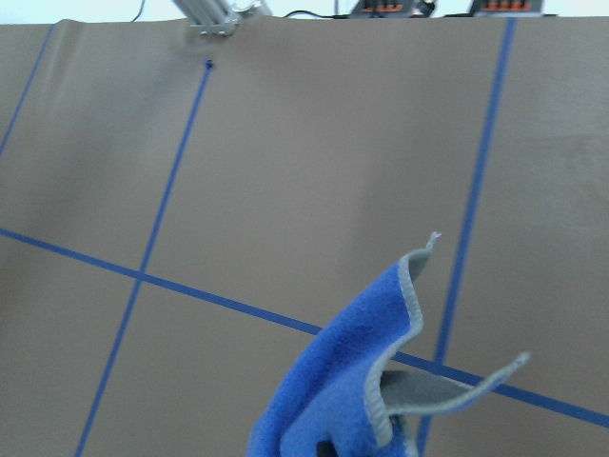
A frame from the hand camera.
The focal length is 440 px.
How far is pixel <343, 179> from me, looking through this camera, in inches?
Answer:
Around 20.6 inches.
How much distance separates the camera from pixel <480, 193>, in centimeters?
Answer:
Around 46.2 centimeters.
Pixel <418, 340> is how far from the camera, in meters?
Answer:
Around 0.445 meters.
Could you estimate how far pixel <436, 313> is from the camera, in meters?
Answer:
Around 0.445 meters.
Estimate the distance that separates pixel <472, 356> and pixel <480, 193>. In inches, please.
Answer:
Around 6.5 inches.
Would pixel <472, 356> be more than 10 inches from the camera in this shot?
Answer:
Yes.
